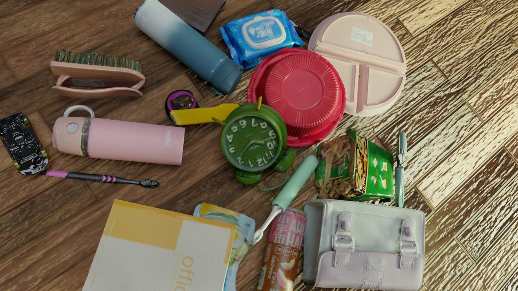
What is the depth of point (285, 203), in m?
0.607
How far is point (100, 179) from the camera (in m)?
0.599
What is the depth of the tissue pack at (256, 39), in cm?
73.5
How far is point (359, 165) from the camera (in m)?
0.617
